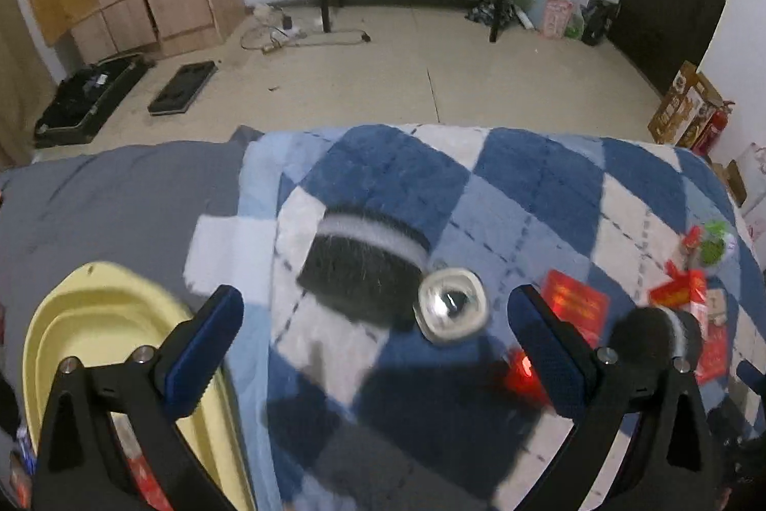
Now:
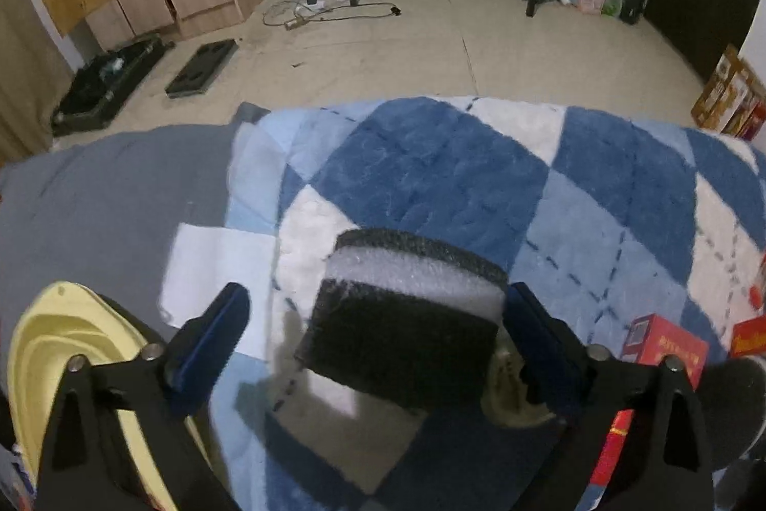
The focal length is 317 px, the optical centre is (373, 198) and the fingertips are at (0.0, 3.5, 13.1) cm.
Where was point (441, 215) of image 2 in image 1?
[390, 205]
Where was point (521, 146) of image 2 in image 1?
[449, 158]
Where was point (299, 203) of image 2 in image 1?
[291, 198]
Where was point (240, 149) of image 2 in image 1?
[248, 161]
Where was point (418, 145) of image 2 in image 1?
[374, 158]
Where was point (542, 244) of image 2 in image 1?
[462, 224]
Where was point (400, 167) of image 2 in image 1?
[362, 174]
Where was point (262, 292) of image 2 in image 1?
[267, 258]
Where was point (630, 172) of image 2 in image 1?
[537, 173]
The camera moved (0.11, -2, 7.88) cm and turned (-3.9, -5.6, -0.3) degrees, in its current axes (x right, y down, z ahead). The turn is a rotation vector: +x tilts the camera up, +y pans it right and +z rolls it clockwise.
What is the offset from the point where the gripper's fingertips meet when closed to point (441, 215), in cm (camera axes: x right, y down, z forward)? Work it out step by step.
Match in image 1: (390, 205)
Lens distortion: small
Corrected for the turn = (390, 205) rotated by (3.9, 5.6, 0.3) degrees = (421, 184)
Disparity in y = 184 − 215 = -31 px
Pixels from centre = 184 − 198 = -14 px
Depth = (focal length × move down − pixels from centre × move ahead) ÷ disparity = (317 × (-2) − (-14) × 7.88) ÷ (-31) = (-634 − (-110.32)) ÷ (-31) = -523.68 ÷ (-31) = 16.9 cm
Right of the camera = (x − centre x) × depth ÷ focal length = (441 − 373) × 16.9 ÷ 317 = 3.6 cm
Down from the camera = (y − centre y) × depth ÷ focal length = (215 − 198) × 16.9 ÷ 317 = 0.9 cm
Offset = (right, down, depth) − fingertips = (3.6, 0.9, 16.9) − (0.0, 3.5, 13.1) = (3.6, -2.6, 3.8) cm
Is that point where the fingertips would close? no
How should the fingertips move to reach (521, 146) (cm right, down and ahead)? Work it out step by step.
Match in image 1: (449, 158)
Lens distortion: too large to triangulate
Depth ≈ 17.6 cm
Right of the camera ≈ 9.0 cm
Down from the camera ≈ -3.2 cm
Offset = (right, down, depth) − fingertips = (9.0, -3.2, 17.6) − (0.0, 3.5, 13.1) = (9.0, -6.7, 4.5) cm
Is that point where the fingertips would close? no
